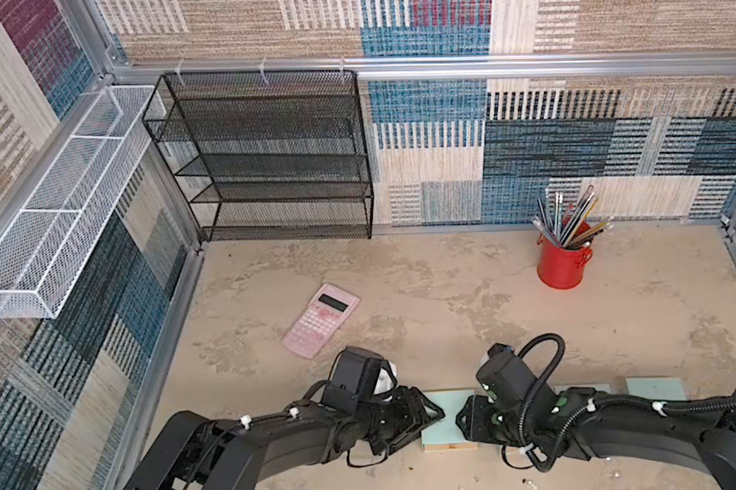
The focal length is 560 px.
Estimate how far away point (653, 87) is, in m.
1.02
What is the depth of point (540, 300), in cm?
111.3
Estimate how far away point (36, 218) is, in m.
0.74
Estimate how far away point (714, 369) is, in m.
1.01
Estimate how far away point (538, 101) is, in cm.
104.1
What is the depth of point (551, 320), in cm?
109.3
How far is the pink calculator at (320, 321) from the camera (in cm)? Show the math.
Actual span ≈ 15.7 cm
Endpoints: (296, 353), (345, 289)
Span in pixels = √((345 - 296)² + (353 - 289)²) = 81 px
Distance from the camera = focal length × actual span / span in pixels = 560 × 15.7 / 81 = 108.5 cm
